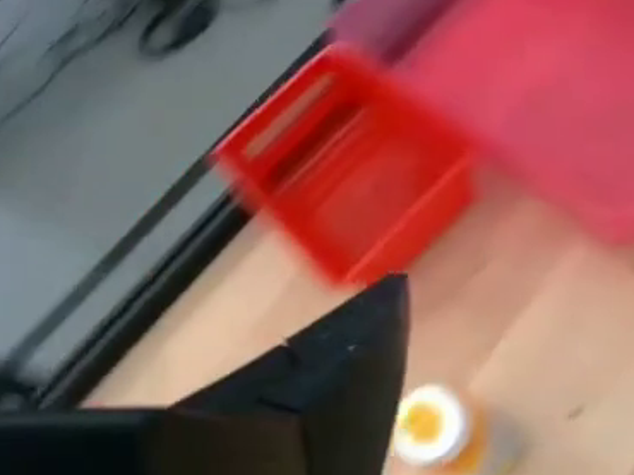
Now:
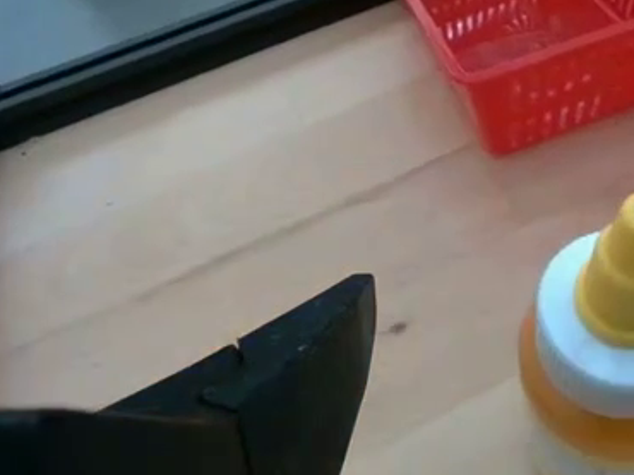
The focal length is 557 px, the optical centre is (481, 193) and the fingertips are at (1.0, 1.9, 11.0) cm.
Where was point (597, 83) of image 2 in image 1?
[422, 231]
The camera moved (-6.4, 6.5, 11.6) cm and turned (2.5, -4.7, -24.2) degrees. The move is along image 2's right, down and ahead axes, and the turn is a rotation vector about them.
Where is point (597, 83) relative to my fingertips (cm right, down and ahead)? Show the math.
Match in image 1: (422, 231)
Lens distortion: small
With the camera's turn undone = (422, 231) rotated by (-2.5, 4.7, 24.2) degrees = (451, 236)
Parallax in y = 236 - 83 = 153 px
Pixels from centre = 236 - 193 = 43 px
Depth = (focal length × move down - pixels from centre × move ahead) / parallax = (557 × 6.5 - 43 × 11.6) / 153 = (3620.5 - 498.8) / 153 = 3121.7 / 153 = 20.4 cm
Right of the camera = (x - centre x) × depth / focal length = (597 - 481) × 20.4 / 557 = 4.2 cm
Down from the camera = (y - centre y) × depth / focal length = (83 - 193) × 20.4 / 557 = -4.0 cm
From the fingertips = (right, down, depth) - fingertips = (4.2, -4.0, 20.4) - (1.0, 1.9, 11.0) = (3.2, -5.9, 9.4) cm
If I closed now, would that point be between the fingertips? no
